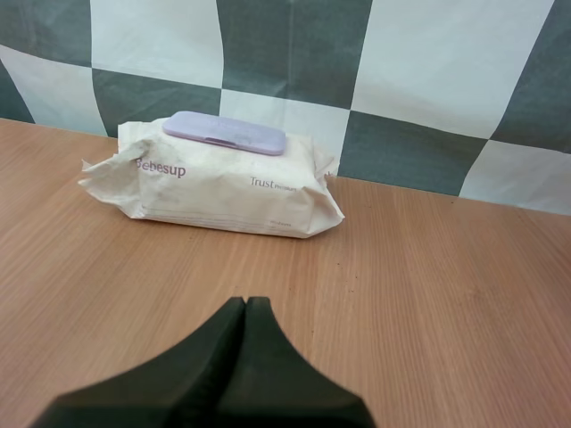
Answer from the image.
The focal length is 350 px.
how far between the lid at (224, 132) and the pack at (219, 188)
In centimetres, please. 5.4 cm
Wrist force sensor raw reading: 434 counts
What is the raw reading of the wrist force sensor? 434 counts
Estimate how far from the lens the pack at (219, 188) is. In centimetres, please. 29.6 cm
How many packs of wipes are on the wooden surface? There is one pack of wipes.
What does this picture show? A white pack of wipes with a light purple lid sits on a wooden surface in front of a checkered backdrop, with a dark gripper at the bottom edge.
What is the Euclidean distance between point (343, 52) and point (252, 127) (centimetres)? 12.7 cm
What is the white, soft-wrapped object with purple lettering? It is a pack of wipes.
